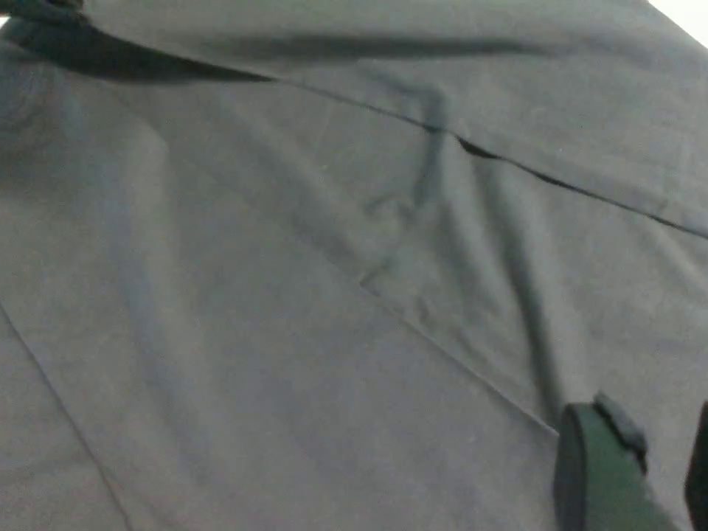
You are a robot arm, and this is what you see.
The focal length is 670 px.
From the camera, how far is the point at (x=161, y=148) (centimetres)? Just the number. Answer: 41.2
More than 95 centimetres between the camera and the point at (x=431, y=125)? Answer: No
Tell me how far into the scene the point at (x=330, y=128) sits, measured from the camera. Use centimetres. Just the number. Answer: 40.9
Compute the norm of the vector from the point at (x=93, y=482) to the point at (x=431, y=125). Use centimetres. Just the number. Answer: 26.8
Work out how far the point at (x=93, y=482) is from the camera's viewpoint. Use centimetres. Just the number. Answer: 34.3
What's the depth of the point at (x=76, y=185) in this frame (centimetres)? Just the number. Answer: 40.7
